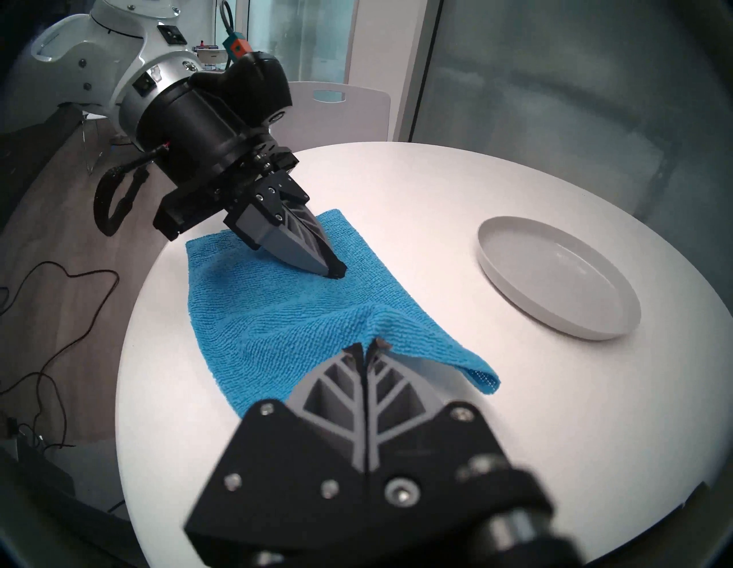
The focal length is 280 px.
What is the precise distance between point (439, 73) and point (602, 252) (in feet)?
3.260

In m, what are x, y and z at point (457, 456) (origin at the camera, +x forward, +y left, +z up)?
(0.056, -0.021, -0.039)

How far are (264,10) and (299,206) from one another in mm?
3491

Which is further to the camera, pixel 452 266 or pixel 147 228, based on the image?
pixel 147 228

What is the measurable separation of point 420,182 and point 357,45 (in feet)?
4.139

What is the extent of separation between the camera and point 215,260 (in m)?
0.216

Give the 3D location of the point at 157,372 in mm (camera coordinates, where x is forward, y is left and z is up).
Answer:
(145, 119, -55)

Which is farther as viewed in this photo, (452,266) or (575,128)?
(575,128)

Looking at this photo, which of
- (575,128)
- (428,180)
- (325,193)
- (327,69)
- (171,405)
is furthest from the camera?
(327,69)

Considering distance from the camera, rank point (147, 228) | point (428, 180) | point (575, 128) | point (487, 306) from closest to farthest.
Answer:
point (487, 306), point (428, 180), point (575, 128), point (147, 228)

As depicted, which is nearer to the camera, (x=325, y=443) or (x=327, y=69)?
(x=325, y=443)

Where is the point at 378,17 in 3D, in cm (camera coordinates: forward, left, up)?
(105.4, -6.8, 113.2)

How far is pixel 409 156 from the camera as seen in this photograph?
20.78 inches

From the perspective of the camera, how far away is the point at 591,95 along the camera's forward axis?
61.7 centimetres

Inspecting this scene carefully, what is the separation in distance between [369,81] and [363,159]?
103.9 cm

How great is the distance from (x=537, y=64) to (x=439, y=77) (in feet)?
1.303

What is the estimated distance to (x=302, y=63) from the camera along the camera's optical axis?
6.347ft

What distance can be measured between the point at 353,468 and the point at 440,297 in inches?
7.51

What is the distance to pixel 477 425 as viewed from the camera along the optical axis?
66 millimetres

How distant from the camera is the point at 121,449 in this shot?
110 millimetres

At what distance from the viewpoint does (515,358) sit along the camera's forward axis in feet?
0.632

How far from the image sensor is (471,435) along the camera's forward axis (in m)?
0.063

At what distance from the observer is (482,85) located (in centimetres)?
88.4
